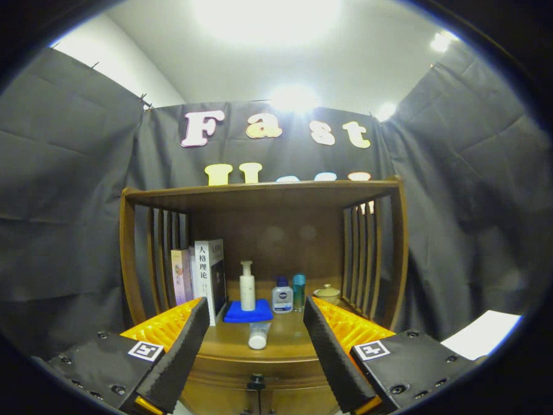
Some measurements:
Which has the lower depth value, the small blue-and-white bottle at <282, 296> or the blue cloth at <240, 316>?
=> blue cloth
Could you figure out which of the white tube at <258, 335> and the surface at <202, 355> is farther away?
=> white tube at <258, 335>
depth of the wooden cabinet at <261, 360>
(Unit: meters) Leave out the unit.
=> 0.280
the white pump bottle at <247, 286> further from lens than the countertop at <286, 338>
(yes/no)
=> yes
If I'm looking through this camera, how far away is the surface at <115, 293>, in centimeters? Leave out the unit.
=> 61.6
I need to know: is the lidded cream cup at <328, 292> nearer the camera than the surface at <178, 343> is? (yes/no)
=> no
